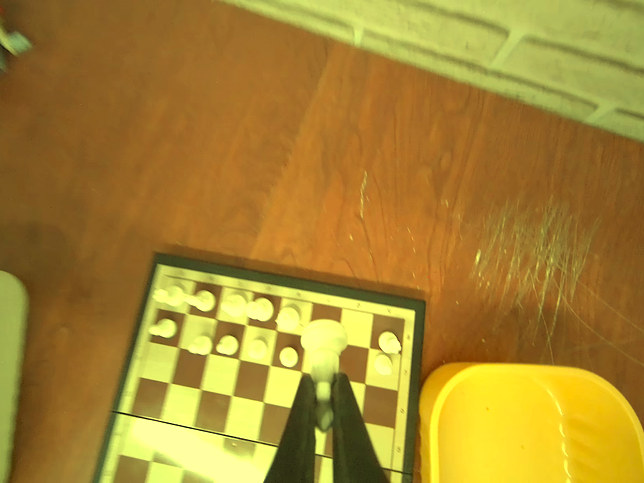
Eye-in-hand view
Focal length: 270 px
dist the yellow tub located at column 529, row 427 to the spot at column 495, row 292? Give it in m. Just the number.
0.122
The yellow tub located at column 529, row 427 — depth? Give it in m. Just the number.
0.269
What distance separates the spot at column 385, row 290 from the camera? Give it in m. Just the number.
0.298
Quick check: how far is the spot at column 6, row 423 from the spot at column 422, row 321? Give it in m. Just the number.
0.418
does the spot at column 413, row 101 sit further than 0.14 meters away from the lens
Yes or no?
yes
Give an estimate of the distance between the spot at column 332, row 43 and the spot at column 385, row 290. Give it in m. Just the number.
0.312
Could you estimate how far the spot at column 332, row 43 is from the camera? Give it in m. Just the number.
0.362
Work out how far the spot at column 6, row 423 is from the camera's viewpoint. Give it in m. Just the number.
0.269
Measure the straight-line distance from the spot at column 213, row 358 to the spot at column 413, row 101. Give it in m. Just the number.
0.364
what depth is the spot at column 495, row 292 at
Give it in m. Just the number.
0.297
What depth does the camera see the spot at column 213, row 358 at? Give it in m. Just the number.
0.273
